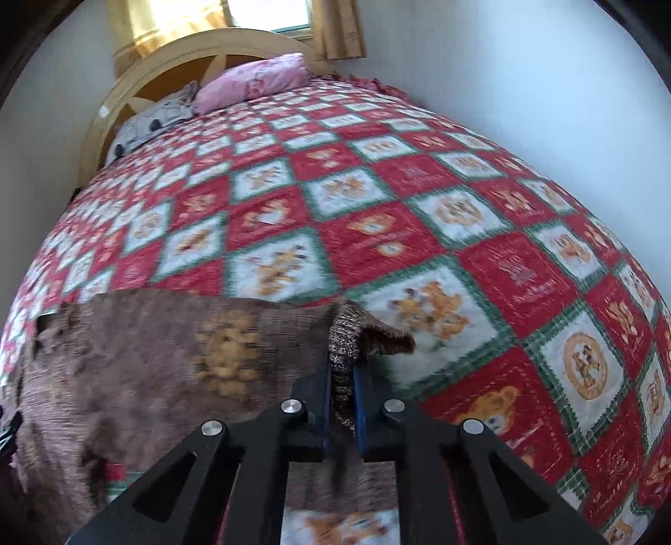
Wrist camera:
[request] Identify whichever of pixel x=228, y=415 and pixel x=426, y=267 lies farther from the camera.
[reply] Pixel x=426, y=267
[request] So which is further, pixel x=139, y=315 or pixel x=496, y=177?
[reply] Pixel x=496, y=177
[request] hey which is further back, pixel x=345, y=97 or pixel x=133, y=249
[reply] Pixel x=345, y=97
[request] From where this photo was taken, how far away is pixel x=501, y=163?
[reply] Approximately 12.6 in
